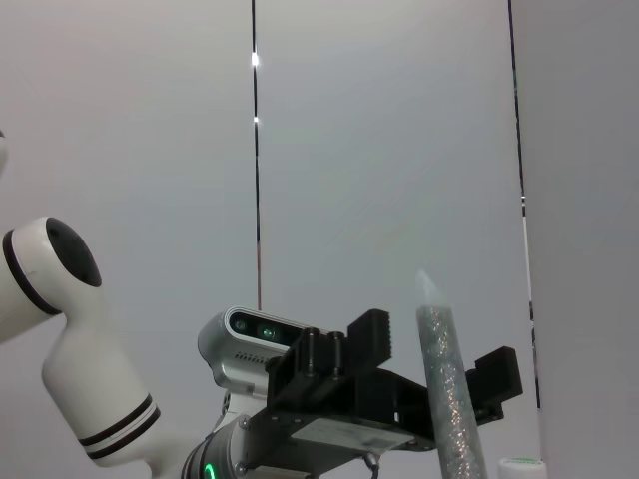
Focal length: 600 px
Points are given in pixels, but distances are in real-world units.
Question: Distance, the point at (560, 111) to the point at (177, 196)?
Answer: 21.5 inches.

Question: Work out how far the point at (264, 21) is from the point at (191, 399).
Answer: 21.8 inches.

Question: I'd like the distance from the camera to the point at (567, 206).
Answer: 32.5 inches.

